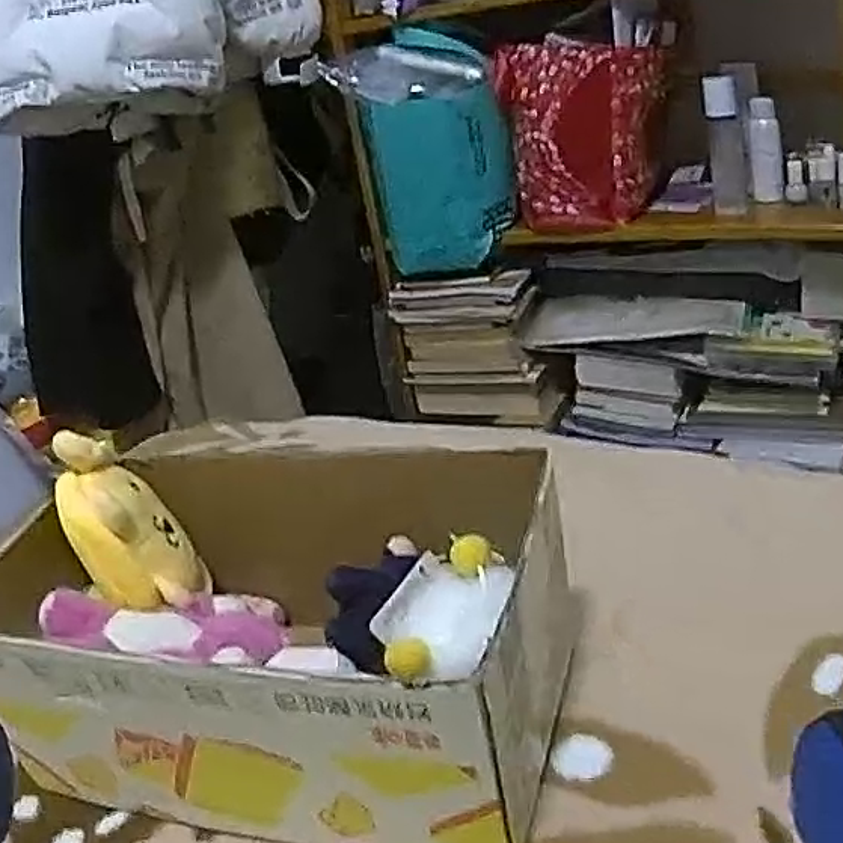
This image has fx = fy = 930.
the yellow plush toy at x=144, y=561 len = 9.7 cm
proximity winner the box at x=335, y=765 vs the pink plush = the box
